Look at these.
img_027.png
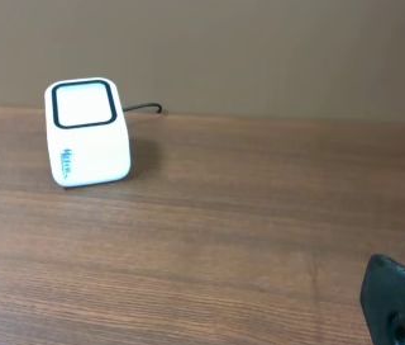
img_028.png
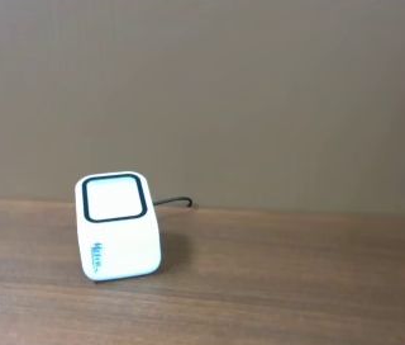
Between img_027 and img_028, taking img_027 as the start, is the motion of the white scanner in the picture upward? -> no
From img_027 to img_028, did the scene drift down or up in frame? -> down
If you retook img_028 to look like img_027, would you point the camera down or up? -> down
